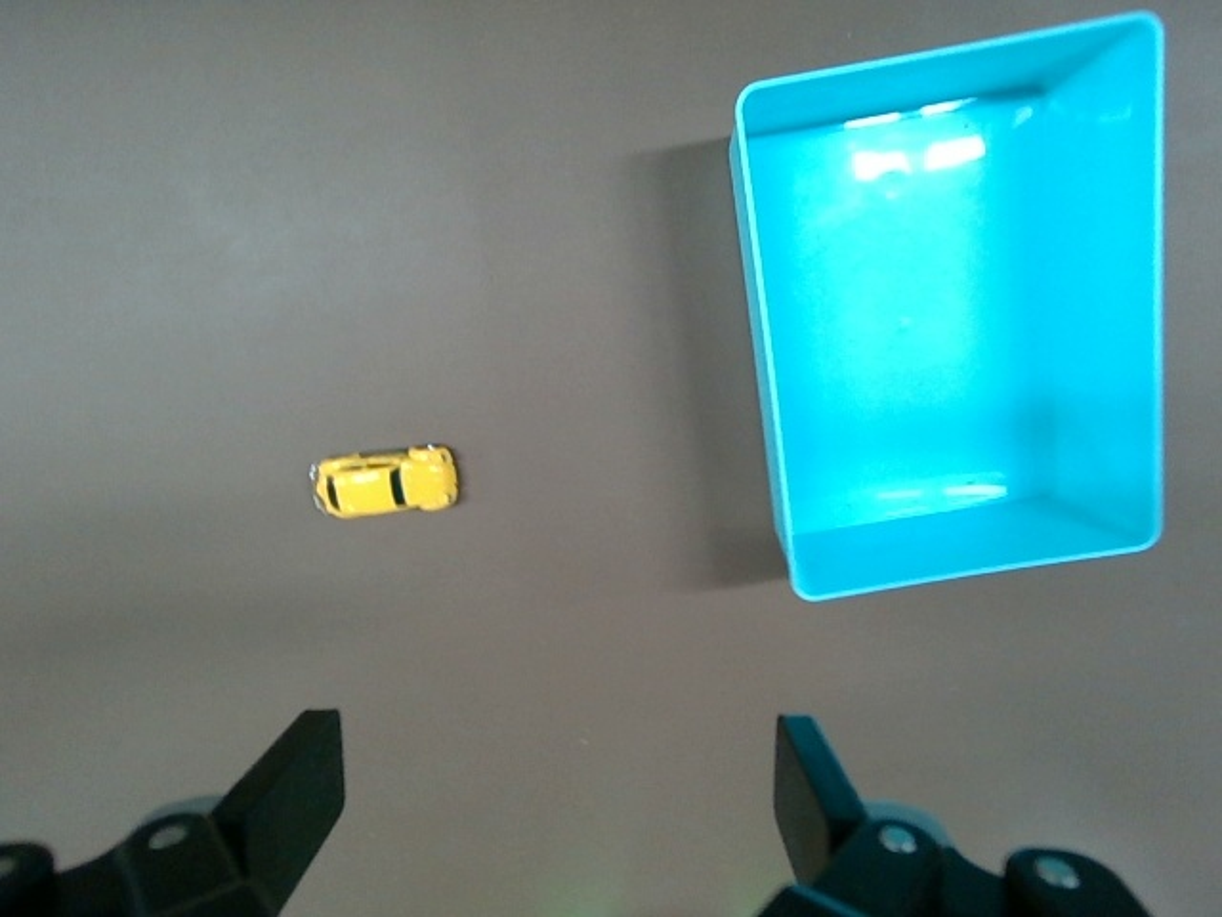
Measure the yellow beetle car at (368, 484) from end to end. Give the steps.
True size ≈ 11.2 cm
Edges: (313, 490), (456, 475)
Size in the image = √((456 - 313)² + (490 - 475)²) = 144 px
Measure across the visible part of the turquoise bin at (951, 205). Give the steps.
True size ≈ 32.1 cm
Edges: (940, 51), (1004, 568)
Size in the image = √((1004 - 940)² + (568 - 51)²) = 521 px
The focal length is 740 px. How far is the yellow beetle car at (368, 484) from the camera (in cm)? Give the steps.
Depth = focal length · true size / size in the image = 740 · 11.2 / 144 = 57.6 cm
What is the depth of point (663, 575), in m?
0.592
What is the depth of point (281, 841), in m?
0.122
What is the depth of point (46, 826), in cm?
64.7
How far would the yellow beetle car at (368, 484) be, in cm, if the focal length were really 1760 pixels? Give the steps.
Depth = focal length · true size / size in the image = 1760 · 11.2 / 144 = 136.9 cm
